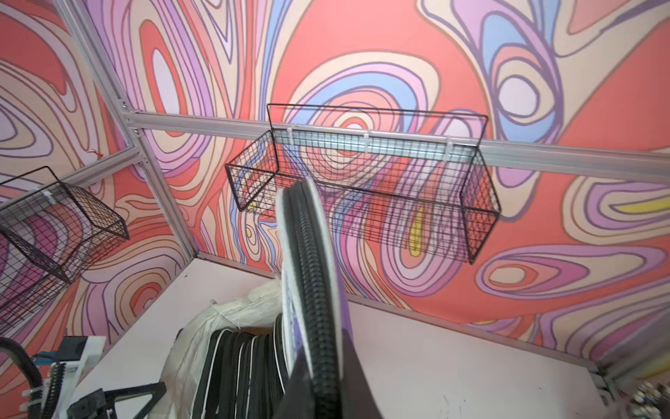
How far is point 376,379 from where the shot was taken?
0.526 meters

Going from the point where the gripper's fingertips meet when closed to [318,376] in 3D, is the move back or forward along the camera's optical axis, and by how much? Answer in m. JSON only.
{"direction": "back", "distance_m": 0.031}

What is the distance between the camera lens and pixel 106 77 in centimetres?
55.0

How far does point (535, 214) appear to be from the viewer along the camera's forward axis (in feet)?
1.427

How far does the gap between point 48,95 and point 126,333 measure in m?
0.554

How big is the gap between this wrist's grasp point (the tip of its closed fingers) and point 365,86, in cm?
41.3

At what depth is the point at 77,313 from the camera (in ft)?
1.893

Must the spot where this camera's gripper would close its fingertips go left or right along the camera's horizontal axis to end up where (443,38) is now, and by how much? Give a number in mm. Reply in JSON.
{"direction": "right", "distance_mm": 175}

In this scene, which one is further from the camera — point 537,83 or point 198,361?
point 198,361

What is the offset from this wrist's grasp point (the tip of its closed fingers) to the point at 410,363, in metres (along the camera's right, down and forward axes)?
(0.204, 0.286, 0.455)

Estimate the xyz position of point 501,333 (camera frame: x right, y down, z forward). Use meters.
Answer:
(0.462, 0.299, 0.605)

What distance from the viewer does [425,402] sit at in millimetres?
491

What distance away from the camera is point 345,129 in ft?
1.385

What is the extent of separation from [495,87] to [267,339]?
546mm

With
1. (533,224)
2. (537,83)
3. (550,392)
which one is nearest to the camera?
(537,83)

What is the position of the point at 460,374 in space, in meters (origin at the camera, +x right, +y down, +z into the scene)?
(0.309, 0.347, 0.529)

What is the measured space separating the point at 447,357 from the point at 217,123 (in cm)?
72.8

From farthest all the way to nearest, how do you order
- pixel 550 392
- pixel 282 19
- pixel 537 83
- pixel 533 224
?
pixel 550 392
pixel 533 224
pixel 282 19
pixel 537 83

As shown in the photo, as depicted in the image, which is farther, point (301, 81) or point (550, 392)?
point (550, 392)

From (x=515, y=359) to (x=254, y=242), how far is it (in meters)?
0.737

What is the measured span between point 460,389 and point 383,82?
0.608 meters

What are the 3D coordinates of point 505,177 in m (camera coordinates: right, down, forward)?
(0.324, -0.052, 0.418)

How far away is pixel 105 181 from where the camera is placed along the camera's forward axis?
1.941 feet

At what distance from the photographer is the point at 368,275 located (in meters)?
0.655

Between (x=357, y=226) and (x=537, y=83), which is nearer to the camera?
(x=537, y=83)

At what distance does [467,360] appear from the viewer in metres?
0.551

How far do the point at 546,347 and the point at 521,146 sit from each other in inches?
20.51
